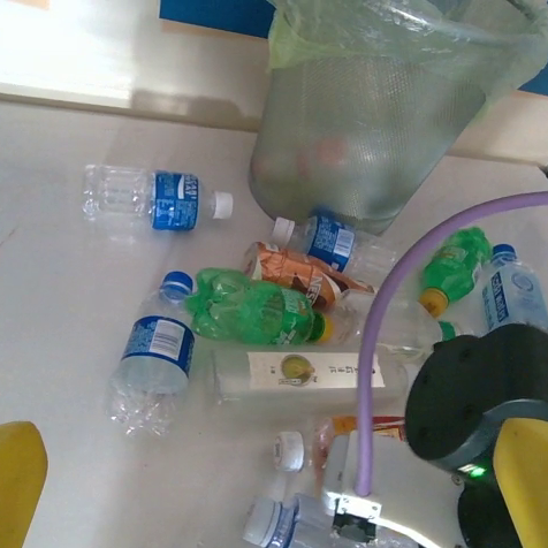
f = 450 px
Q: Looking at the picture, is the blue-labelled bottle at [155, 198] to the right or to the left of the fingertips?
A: Left.
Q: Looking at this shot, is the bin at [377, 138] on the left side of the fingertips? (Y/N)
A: N.
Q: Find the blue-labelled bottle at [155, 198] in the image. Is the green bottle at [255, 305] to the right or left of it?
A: Right.
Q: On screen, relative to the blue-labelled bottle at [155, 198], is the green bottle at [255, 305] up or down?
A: Down.
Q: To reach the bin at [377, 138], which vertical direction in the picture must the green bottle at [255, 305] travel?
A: Up.
